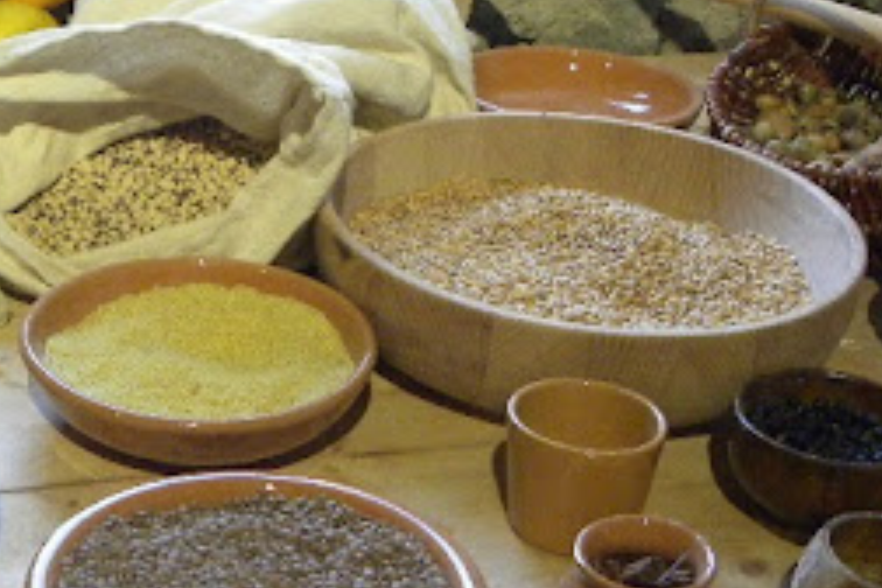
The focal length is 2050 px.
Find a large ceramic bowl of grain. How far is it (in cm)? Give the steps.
Pixel: (589, 257)
Opposite edges: (316, 236), (855, 285)
Apparent size = √((855 - 316)² + (285 - 236)²) = 541 px
Physical size ≈ 31.9 cm
Distance from the camera = focal length · physical size / apparent size = 2050 · 31.9 / 541 = 120.9 cm
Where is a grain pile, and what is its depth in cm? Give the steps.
Pixel: (582, 257)
Opposite edges: (348, 222), (810, 292)
Apparent size = √((810 - 348)² + (292 - 222)²) = 467 px
Physical size ≈ 27.8 cm
Distance from the camera = focal length · physical size / apparent size = 2050 · 27.8 / 467 = 122.0 cm
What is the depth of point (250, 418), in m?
1.078
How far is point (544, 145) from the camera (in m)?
1.339
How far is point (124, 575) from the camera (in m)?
0.962
